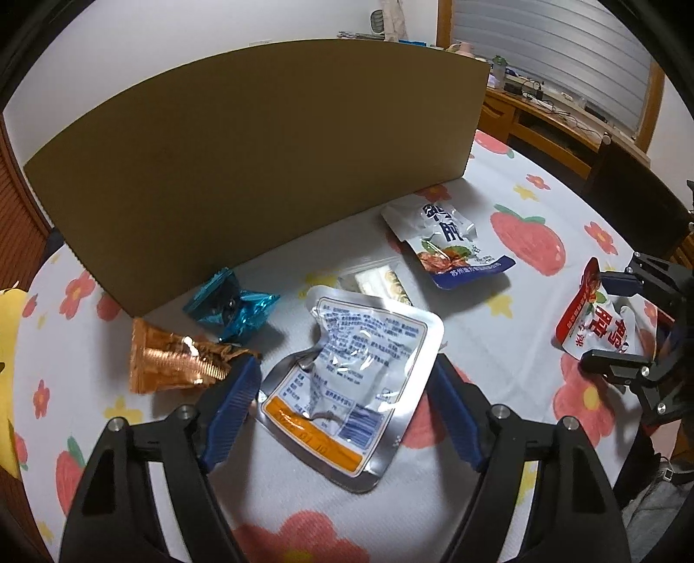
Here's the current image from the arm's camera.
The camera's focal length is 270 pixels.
### Measured from the camera, is the spot at [452, 380] farther than the spot at [205, 209]?
[a] Yes
[b] No
[b]

### The spot at [229, 307] vs the spot at [447, 298], which is nearer the lens?
[a] the spot at [447, 298]
[b] the spot at [229, 307]
[b]

### In this photo, does the spot at [440, 290] lie less than 22 centimeters from the point the shot was taken from?
[a] No
[b] Yes
[b]

